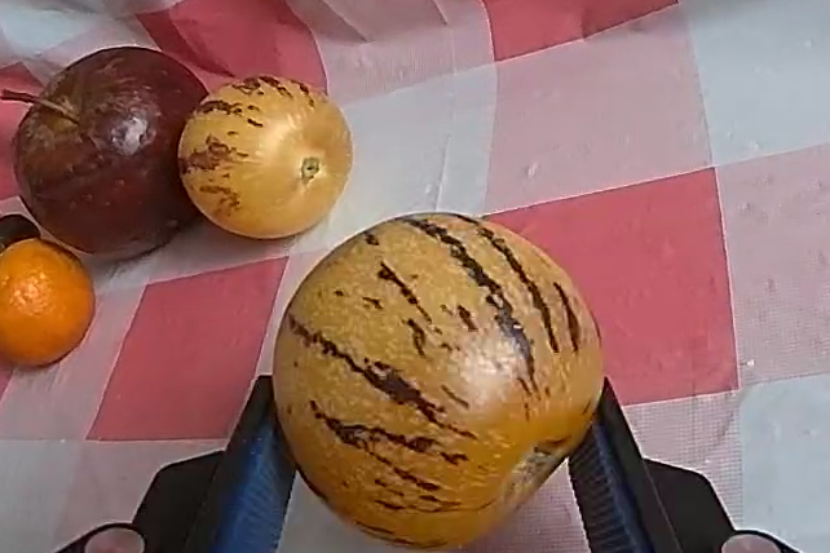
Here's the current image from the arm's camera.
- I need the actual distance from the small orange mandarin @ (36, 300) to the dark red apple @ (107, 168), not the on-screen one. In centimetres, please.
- 4.9 cm
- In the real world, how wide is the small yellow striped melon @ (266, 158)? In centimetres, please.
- 4.6 cm
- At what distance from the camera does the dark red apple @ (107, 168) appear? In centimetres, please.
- 21.3 cm
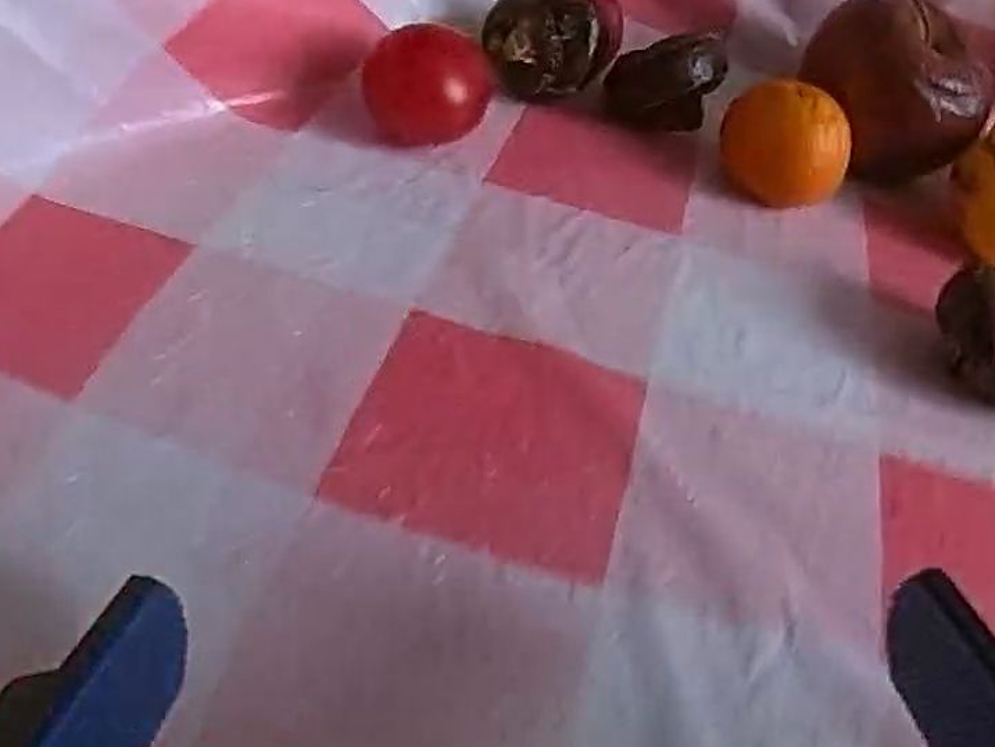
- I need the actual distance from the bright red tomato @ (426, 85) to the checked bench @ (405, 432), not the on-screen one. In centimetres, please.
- 10.4 cm
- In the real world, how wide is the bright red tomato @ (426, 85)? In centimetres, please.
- 3.7 cm
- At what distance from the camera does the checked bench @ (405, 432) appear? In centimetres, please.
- 17.0 cm
